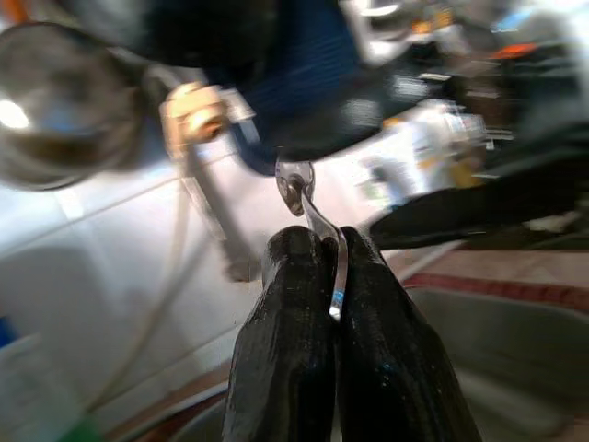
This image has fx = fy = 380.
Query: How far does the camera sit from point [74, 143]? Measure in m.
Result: 0.407 m
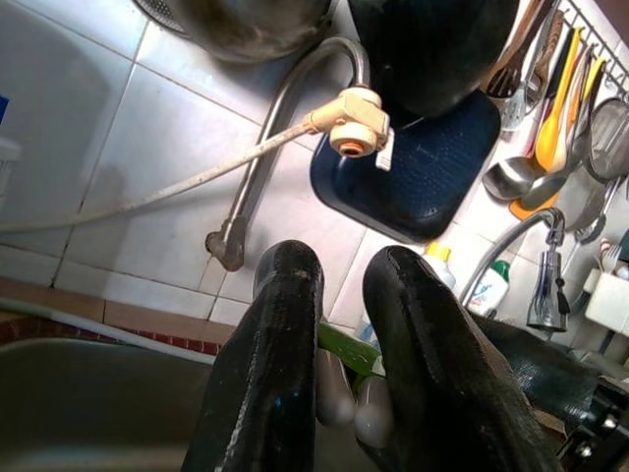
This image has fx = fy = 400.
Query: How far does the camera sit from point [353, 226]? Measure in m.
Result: 0.614 m
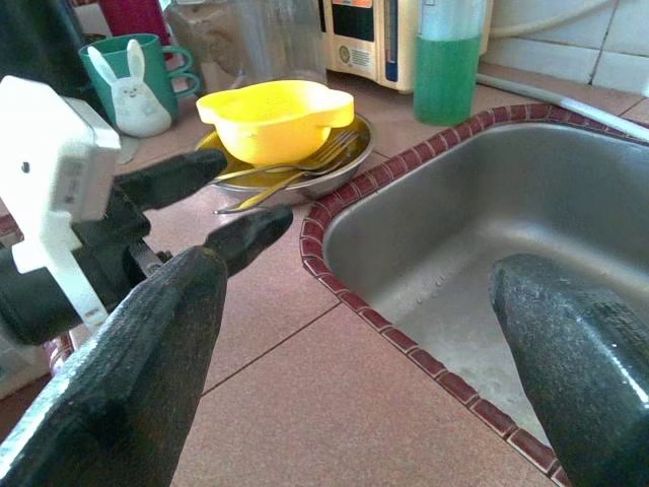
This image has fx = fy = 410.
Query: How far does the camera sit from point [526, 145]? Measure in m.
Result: 0.413 m
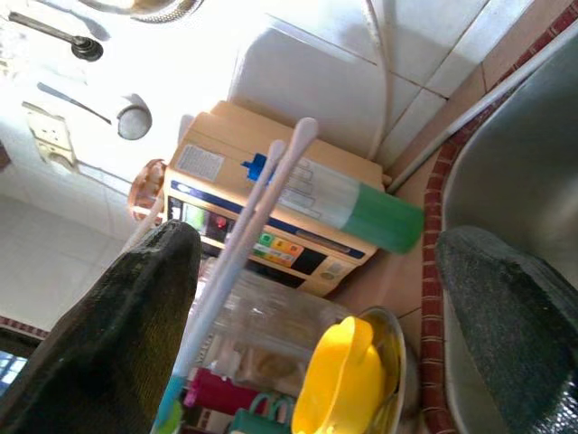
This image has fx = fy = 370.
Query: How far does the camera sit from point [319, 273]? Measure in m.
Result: 0.494 m
